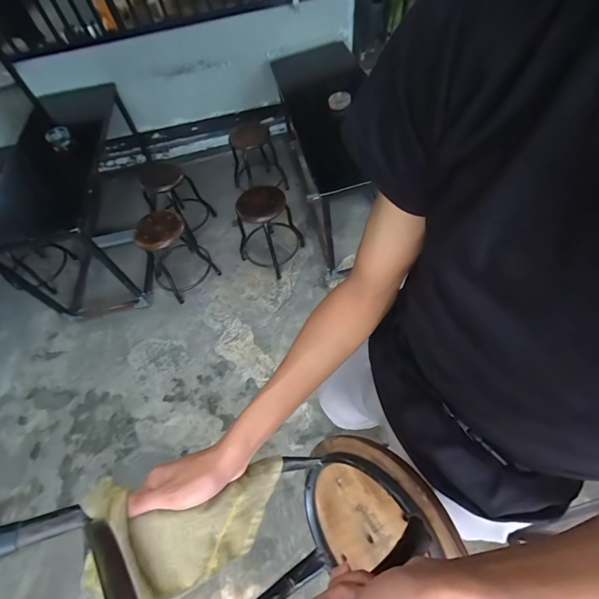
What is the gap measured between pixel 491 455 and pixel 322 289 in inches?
55.53

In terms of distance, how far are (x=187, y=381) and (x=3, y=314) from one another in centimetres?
109.4

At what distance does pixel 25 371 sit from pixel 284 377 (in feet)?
5.660

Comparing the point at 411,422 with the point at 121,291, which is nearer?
the point at 411,422

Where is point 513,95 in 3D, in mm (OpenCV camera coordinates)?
(118, -113, 180)

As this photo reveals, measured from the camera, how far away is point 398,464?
39.7 cm

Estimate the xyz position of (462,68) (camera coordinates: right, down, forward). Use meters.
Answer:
(0.096, -0.136, 0.192)

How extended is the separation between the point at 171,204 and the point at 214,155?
857mm

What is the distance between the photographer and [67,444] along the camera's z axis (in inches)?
53.68

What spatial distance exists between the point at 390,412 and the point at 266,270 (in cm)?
146.7

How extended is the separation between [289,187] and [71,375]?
170.5 cm

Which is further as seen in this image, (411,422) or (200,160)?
(200,160)

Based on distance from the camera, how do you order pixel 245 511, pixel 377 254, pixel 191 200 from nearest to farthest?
pixel 377 254, pixel 245 511, pixel 191 200

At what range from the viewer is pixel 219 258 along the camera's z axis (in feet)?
6.240

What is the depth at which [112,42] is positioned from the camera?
5.424ft

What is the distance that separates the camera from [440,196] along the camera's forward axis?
0.251m

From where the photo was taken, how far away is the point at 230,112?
7.392 feet

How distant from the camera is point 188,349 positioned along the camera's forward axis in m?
1.601

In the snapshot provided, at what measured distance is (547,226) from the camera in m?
0.181

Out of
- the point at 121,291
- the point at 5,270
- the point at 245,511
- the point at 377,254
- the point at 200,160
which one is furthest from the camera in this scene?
the point at 200,160

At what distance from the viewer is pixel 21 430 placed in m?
1.414

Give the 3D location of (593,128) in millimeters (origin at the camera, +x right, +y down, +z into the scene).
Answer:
(138, -80, 154)

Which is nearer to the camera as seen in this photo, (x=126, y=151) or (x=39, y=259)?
(x=39, y=259)
